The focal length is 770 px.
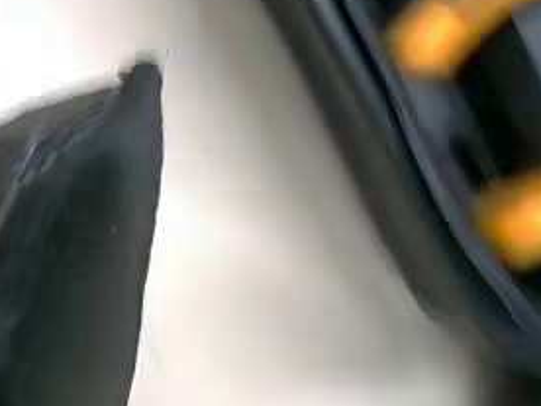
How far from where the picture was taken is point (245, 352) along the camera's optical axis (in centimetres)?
14.2

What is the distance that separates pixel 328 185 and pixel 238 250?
0.020 meters

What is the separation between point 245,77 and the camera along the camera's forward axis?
0.459ft

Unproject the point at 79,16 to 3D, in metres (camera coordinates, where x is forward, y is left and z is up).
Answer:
(0.133, 0.032, 0.032)

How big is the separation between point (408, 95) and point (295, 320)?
46 mm

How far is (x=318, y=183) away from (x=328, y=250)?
0.012 m

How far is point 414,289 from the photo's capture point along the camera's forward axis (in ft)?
0.489

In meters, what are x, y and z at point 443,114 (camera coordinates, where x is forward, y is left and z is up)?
(0.133, -0.030, 0.016)

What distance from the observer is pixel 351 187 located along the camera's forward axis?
5.75 inches

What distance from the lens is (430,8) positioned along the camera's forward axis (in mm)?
127

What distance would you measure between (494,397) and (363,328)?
0.032 metres

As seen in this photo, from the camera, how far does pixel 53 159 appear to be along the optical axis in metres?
0.070

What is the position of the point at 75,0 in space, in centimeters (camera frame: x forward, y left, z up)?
(13.3, 3.3, 3.4)

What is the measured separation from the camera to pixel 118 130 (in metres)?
0.081

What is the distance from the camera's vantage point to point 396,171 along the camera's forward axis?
0.129 metres

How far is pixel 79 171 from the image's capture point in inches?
2.83

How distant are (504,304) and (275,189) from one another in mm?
45
